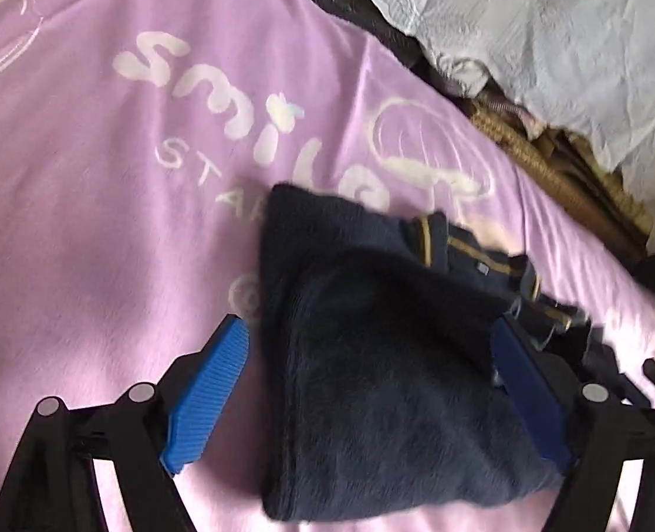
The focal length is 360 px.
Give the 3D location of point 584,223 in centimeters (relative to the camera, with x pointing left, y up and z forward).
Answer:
(-54.5, 7.8, 62.6)

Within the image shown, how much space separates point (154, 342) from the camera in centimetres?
14.8

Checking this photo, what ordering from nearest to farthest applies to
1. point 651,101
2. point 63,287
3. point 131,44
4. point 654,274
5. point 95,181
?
point 63,287
point 95,181
point 131,44
point 651,101
point 654,274

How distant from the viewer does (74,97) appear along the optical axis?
16.7 centimetres

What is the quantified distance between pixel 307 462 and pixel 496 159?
15.84 inches

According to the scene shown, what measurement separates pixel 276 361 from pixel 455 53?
51.5cm

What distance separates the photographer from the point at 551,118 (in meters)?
0.48

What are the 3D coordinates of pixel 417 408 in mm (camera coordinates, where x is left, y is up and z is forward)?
(-41, -69, 160)

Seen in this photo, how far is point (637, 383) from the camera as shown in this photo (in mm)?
375

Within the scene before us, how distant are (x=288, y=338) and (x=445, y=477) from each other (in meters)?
0.10

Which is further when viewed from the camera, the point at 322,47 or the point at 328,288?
the point at 322,47

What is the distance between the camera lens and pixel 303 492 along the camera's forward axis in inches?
4.51

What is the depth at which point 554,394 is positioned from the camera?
69 millimetres

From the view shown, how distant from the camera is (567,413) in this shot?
2.50 inches

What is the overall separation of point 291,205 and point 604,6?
22.57 inches

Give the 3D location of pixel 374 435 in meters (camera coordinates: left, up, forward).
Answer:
(-0.018, -0.074, 0.143)

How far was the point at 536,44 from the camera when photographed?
1.315ft

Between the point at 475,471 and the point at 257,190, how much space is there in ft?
0.68

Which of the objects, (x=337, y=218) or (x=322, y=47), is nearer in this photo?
(x=337, y=218)

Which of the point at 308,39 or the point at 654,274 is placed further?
the point at 654,274

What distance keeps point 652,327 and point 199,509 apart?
0.71 metres

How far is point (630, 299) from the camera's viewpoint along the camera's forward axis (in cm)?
43.9

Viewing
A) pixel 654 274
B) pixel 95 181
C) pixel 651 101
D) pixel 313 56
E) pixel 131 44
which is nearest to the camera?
pixel 95 181
